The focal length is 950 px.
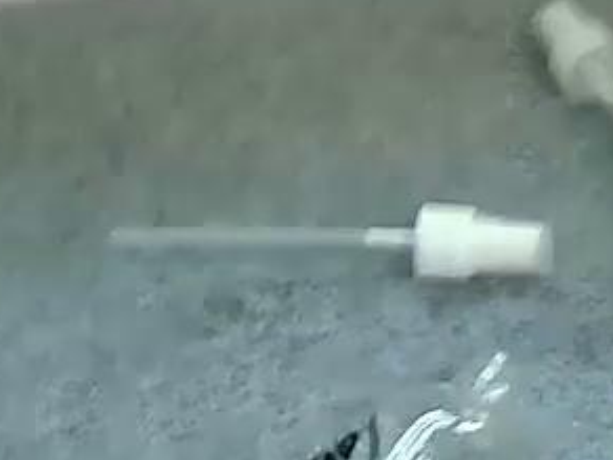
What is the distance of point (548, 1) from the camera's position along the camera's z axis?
0.389m

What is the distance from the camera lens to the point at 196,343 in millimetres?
305

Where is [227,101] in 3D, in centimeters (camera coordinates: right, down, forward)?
(-3.1, -5.1, 38.8)

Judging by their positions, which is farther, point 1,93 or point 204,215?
point 1,93

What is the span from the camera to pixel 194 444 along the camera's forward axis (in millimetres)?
279

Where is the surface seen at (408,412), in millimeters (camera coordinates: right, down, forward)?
(29, 53, 269)

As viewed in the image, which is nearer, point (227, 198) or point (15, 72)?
point (227, 198)

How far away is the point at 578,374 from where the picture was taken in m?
0.265

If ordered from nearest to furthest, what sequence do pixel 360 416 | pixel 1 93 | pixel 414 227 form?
1. pixel 360 416
2. pixel 414 227
3. pixel 1 93

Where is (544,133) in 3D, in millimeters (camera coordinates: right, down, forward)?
(85, -35, 337)

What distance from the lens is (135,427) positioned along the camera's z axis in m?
0.288

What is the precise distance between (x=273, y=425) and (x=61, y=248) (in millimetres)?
117

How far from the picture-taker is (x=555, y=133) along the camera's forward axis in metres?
0.335

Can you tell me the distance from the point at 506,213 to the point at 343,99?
0.091 m

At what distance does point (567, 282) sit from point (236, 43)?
192mm

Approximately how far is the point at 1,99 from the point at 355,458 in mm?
335

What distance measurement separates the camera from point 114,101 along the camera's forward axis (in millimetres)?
404

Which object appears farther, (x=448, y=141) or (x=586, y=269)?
(x=448, y=141)

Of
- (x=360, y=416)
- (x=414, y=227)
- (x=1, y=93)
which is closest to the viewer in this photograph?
(x=360, y=416)

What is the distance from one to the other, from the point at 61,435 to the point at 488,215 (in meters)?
0.152

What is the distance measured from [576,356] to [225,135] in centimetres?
16.8

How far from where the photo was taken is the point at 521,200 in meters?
0.317

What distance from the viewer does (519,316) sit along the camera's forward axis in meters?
0.284
